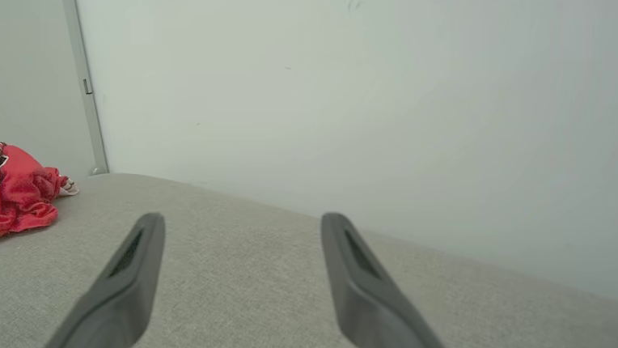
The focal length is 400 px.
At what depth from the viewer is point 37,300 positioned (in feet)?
1.008

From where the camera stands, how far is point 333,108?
2.138 feet

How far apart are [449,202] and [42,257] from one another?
0.534 m

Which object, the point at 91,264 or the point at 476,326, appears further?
the point at 91,264

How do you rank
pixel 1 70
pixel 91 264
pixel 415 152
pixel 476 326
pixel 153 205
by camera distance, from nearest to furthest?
pixel 476 326, pixel 91 264, pixel 153 205, pixel 415 152, pixel 1 70

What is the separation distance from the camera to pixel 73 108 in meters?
0.887

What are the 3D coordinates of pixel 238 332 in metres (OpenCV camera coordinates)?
(-0.053, 0.122, 0.292)

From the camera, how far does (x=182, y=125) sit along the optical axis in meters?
0.822

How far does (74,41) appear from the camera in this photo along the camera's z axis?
86.5cm

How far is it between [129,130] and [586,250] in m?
0.884

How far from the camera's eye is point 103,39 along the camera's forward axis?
863 millimetres

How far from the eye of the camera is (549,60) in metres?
0.512

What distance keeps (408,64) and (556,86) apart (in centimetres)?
17.3

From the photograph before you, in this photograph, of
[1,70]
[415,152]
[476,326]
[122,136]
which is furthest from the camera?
[122,136]

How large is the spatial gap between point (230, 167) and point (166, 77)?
0.236 metres

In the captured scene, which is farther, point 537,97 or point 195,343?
point 537,97

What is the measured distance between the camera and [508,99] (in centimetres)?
54.1

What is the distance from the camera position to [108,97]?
3.004 feet

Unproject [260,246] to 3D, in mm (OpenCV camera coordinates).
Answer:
(-51, 78, 419)

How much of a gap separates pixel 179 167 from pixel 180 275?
54.8 centimetres

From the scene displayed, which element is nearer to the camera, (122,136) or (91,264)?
(91,264)

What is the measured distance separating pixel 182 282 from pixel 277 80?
0.433m

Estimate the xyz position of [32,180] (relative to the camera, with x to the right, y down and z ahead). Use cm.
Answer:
(-33.2, 0.6, 42.9)
